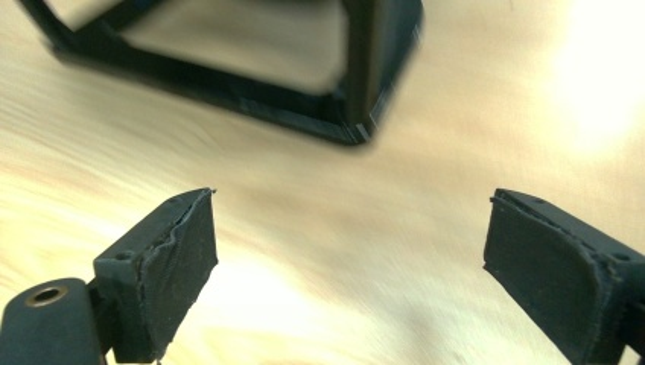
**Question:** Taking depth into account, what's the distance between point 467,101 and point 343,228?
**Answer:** Roughly 12 cm.

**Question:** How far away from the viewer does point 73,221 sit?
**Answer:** Roughly 17 cm.

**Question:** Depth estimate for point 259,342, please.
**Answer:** Roughly 13 cm.

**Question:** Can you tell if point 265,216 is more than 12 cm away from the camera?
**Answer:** Yes.

